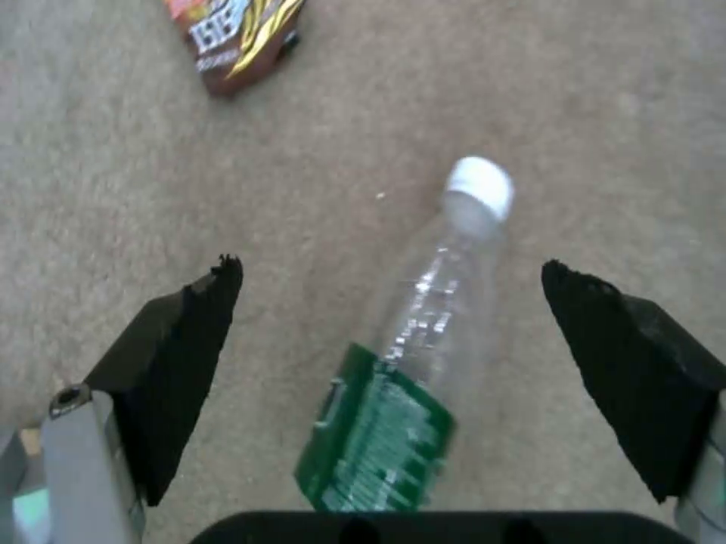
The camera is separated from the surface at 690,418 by 73 mm.
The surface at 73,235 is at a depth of 217 mm.
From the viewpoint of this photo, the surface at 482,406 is 216 mm away.
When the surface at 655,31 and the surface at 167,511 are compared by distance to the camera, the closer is the surface at 167,511.
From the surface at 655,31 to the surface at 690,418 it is 258 mm.
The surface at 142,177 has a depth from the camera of 222 mm.
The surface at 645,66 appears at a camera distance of 241 mm.
